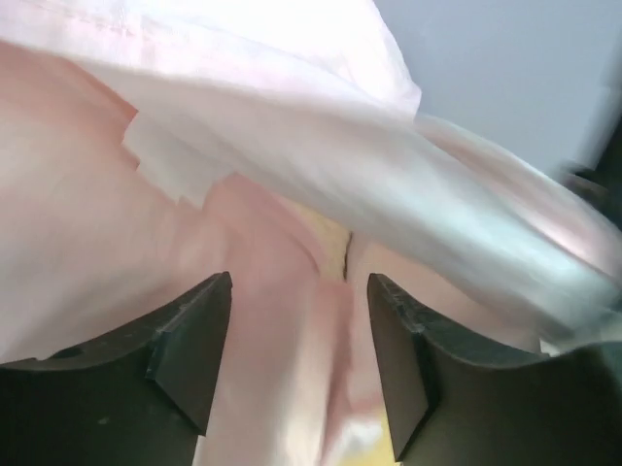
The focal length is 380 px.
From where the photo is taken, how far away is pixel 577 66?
0.566 m

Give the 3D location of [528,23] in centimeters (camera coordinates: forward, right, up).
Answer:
(56.0, 32.0, 32.0)

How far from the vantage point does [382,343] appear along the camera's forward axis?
12.0 cm

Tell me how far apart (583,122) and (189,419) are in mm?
722

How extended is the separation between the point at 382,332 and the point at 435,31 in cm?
63.9

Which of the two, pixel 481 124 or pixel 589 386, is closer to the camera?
pixel 589 386

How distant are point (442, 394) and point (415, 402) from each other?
0.057ft

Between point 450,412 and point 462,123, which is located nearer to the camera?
point 450,412

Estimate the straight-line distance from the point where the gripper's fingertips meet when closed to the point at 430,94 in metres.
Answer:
0.623

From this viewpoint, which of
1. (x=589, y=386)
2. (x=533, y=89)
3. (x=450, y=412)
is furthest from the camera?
(x=533, y=89)

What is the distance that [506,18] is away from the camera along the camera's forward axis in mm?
567

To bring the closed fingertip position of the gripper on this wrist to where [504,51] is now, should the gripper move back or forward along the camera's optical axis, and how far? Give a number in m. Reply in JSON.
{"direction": "forward", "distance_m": 0.442}

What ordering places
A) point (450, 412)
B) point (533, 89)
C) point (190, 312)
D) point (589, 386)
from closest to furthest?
point (589, 386) → point (450, 412) → point (190, 312) → point (533, 89)

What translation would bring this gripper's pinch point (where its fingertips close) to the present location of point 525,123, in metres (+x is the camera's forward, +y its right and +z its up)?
(0.488, 0.364, 0.210)

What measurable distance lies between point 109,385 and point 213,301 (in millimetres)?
63

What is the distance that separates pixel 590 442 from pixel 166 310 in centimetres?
9.5

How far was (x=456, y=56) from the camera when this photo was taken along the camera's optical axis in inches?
24.41

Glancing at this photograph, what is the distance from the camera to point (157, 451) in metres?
0.081

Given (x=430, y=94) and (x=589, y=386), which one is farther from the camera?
(x=430, y=94)

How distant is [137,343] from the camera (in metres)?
0.079

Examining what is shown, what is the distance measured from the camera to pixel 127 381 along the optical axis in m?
0.067

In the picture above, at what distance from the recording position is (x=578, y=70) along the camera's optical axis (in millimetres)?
568

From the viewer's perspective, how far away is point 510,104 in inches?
24.78

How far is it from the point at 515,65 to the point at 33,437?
2.356 ft

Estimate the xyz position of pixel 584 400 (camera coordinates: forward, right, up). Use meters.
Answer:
(0.036, 0.026, -0.015)

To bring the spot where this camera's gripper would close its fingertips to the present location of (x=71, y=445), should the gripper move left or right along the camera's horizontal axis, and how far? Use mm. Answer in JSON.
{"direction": "left", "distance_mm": 31}

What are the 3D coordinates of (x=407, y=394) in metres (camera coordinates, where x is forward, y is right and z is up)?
(0.088, 0.022, -0.036)
